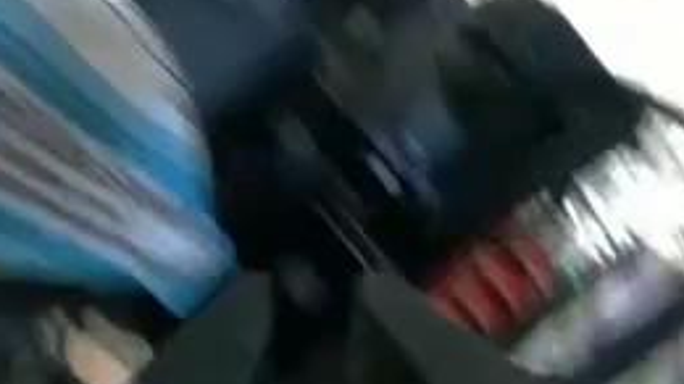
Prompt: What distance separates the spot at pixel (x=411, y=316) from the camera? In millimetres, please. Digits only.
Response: 93

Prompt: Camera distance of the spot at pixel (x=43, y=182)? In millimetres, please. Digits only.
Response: 96

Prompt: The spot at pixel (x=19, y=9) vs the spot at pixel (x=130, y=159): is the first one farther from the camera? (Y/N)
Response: N

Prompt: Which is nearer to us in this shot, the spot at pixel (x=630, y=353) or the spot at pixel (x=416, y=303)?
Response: spot at pixel (x=416, y=303)

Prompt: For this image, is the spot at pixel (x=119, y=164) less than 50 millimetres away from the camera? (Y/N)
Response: N

